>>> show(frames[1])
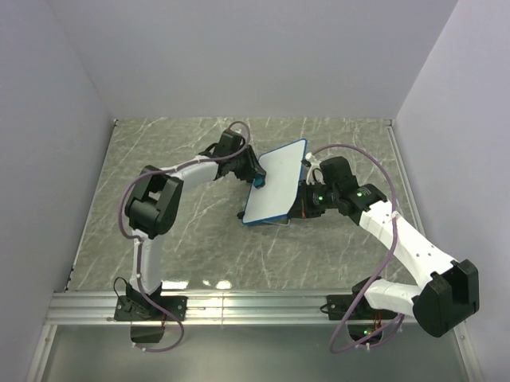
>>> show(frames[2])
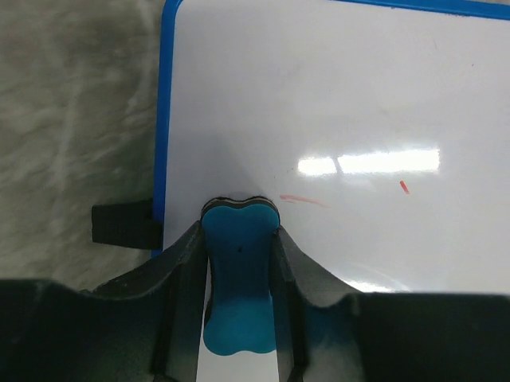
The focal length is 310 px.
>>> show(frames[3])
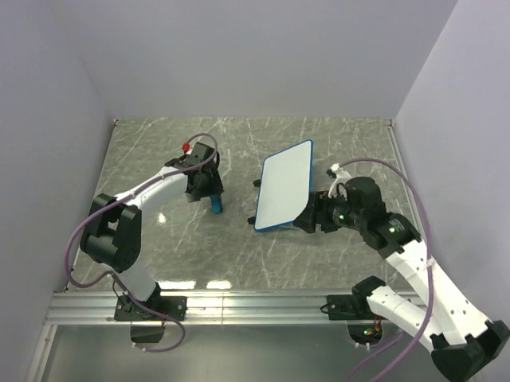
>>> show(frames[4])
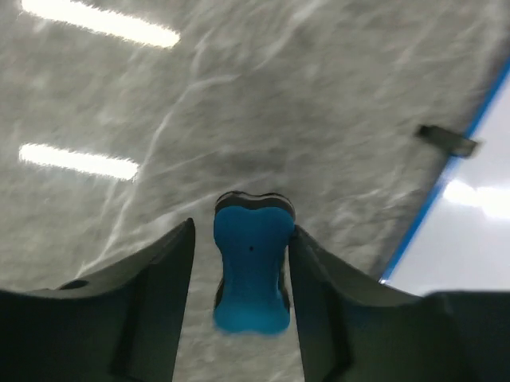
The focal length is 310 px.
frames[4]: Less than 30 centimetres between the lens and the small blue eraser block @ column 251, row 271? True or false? True
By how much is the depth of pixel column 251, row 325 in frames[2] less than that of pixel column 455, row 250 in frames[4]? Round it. 9 centimetres
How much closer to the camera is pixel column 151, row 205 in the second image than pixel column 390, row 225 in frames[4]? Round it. 9 centimetres
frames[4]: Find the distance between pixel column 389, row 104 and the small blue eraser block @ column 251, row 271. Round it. 16 centimetres
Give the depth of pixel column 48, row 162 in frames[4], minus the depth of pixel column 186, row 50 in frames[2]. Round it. 4 centimetres
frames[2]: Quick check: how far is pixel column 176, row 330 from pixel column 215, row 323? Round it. 6 centimetres
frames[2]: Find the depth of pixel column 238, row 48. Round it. 14 centimetres
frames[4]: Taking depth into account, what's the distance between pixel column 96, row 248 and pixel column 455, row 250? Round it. 26 centimetres
